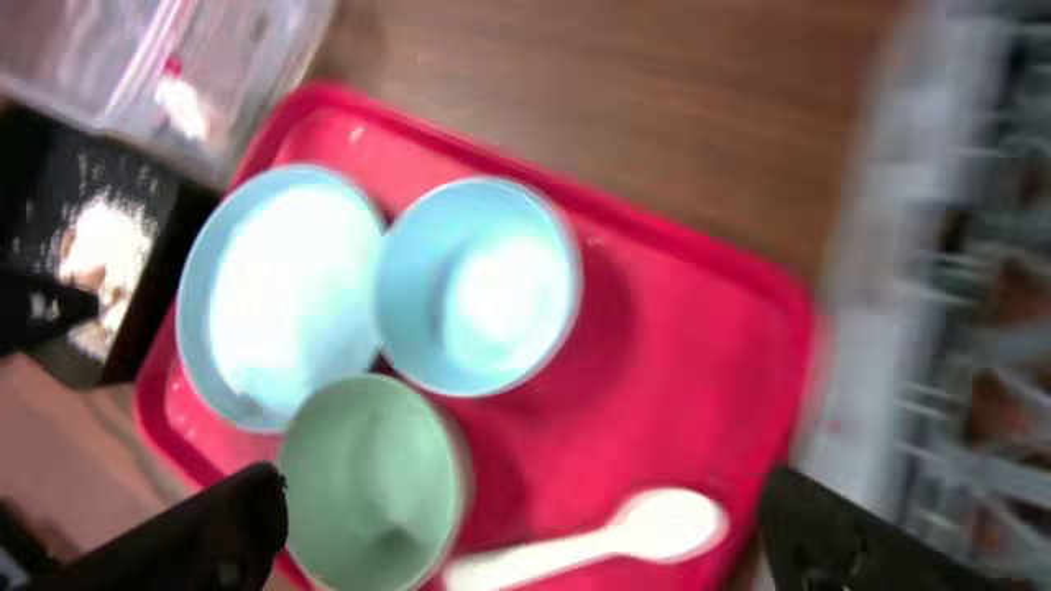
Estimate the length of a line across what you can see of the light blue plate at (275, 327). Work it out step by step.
Real size ~ 18.8 cm
Opposite edges: (274, 431), (282, 169)
Size in pixels = sqrt((282 - 274)**2 + (431 - 169)**2) = 262 px
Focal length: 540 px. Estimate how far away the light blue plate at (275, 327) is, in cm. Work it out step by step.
Distance = focal length * real size / size in pixels = 540 * 18.8 / 262 = 38.7 cm
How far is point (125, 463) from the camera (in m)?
0.418
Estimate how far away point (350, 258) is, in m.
0.373
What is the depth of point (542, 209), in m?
0.286
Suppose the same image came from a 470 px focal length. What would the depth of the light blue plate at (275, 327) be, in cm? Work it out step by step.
Distance = focal length * real size / size in pixels = 470 * 18.8 / 262 = 33.7 cm
